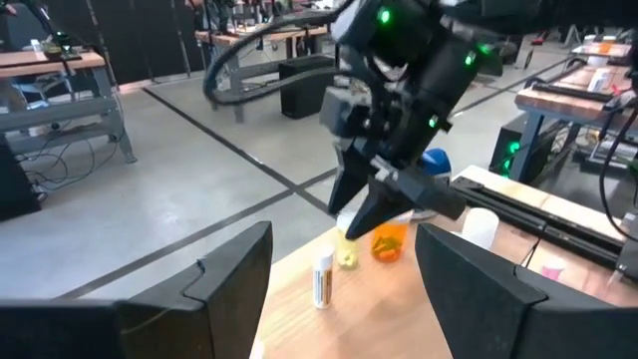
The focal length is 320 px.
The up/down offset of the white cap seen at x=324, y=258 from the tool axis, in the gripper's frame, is 10.7cm down.
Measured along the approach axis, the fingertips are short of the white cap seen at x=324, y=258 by 15.0cm.
